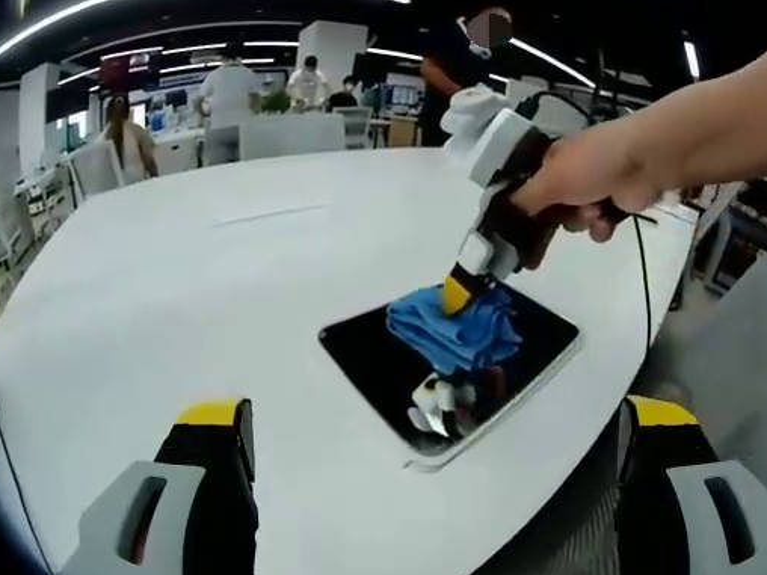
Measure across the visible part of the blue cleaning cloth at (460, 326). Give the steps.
Physical size: about 9.8 cm
Opposite edges: (405, 341), (510, 313)
Apparent size = sqrt((510 - 405)^2 + (341 - 313)^2) = 109 px
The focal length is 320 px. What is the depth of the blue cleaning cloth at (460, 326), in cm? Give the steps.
Distance = focal length * physical size / apparent size = 320 * 9.8 / 109 = 28.8 cm
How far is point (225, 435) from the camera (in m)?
0.070
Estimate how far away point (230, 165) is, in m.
0.980
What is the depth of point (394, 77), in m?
4.517
